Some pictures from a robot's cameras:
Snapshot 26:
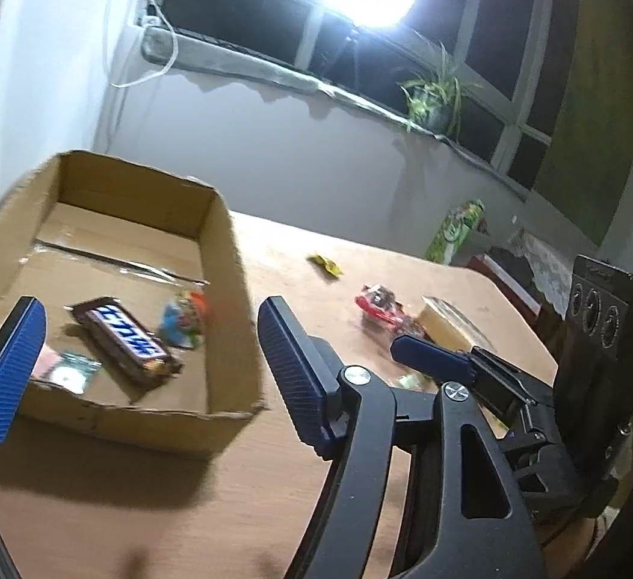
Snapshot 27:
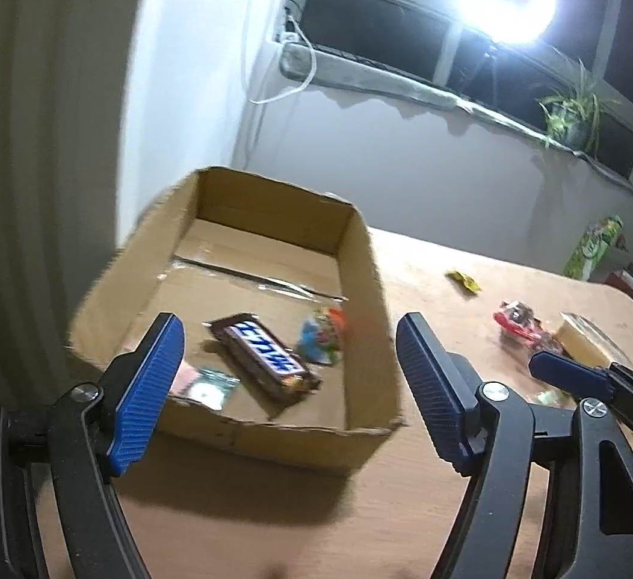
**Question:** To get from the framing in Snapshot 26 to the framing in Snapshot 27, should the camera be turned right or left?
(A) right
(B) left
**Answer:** (B)

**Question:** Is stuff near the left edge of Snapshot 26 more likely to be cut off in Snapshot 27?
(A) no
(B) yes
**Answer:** (A)

